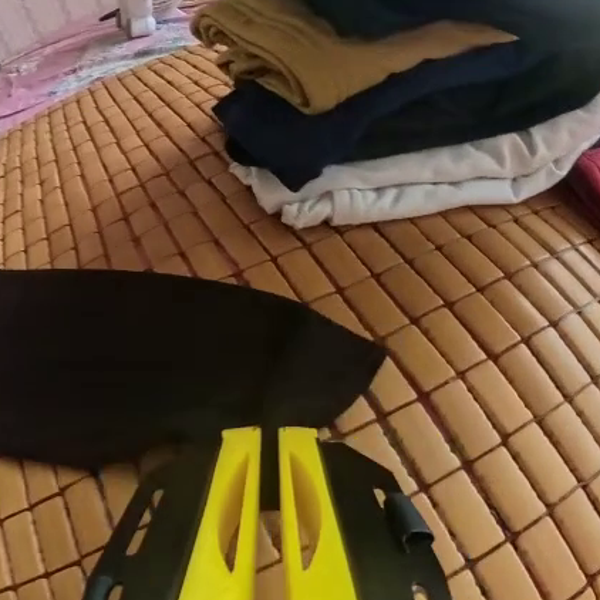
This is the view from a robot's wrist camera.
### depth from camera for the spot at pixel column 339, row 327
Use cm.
19.0 cm or so.

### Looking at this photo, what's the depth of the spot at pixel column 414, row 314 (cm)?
Estimated at 19.6 cm.

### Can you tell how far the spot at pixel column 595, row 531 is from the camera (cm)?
Approximately 12.1 cm.

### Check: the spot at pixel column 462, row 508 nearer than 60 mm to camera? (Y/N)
N

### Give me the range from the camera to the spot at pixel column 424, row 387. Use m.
I'd estimate 0.170 m.

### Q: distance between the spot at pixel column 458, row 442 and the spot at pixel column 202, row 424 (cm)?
Roughly 11.1 cm in a straight line.

